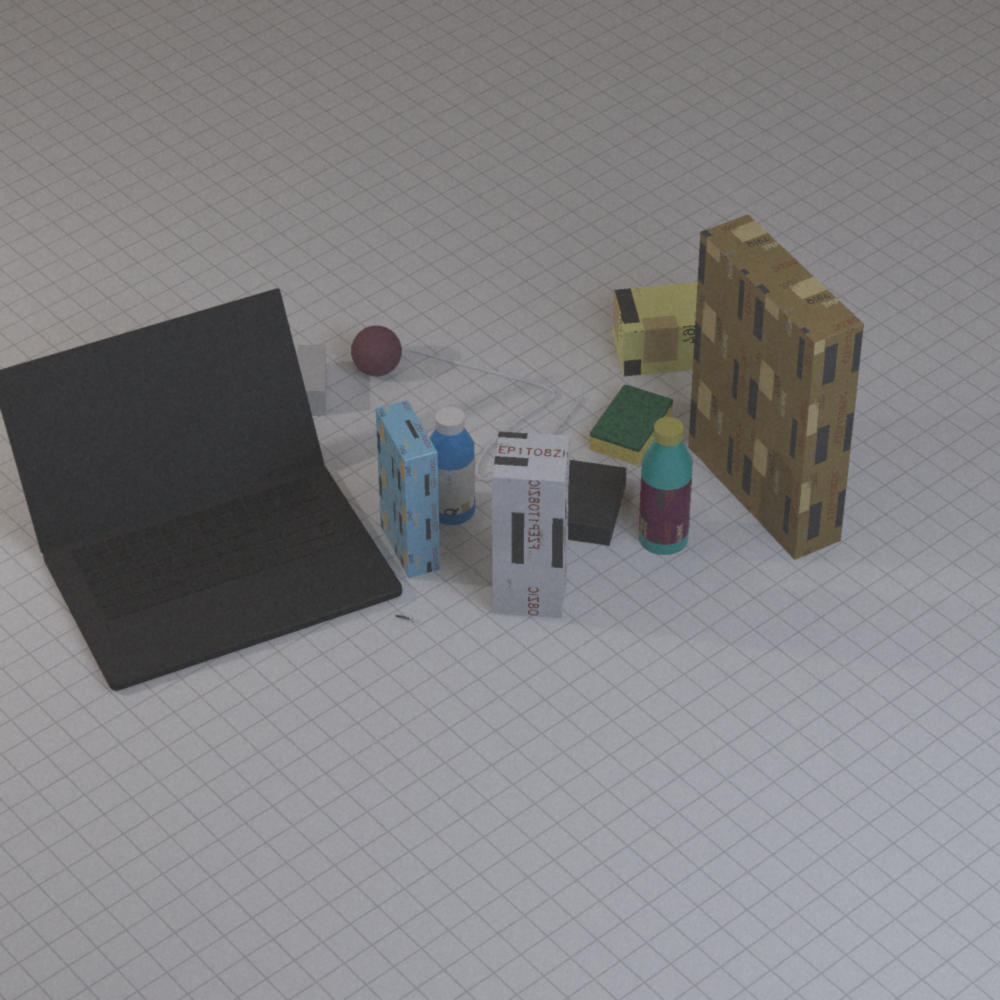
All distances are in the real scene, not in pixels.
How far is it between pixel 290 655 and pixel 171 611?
13.4 cm

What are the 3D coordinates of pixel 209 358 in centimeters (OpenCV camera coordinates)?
(-30.5, -14.9, 304.3)

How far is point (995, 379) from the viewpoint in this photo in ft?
10.576

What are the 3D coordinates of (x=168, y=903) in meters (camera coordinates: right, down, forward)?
(-0.307, 0.374, 2.682)

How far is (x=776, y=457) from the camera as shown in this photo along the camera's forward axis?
2967 millimetres

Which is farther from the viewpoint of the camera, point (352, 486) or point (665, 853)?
point (352, 486)

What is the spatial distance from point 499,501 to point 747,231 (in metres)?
0.383

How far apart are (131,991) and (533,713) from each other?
19.63 inches

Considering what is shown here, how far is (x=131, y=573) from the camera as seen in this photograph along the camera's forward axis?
9.786 feet

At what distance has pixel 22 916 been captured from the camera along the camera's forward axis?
267.1 centimetres

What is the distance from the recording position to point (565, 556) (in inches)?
115.81

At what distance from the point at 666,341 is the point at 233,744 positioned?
71.4cm

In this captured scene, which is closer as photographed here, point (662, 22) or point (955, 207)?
point (955, 207)

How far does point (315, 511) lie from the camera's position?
10.009 feet

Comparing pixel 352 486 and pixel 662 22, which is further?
pixel 662 22

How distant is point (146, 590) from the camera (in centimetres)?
296.5

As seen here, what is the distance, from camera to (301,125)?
11.746ft
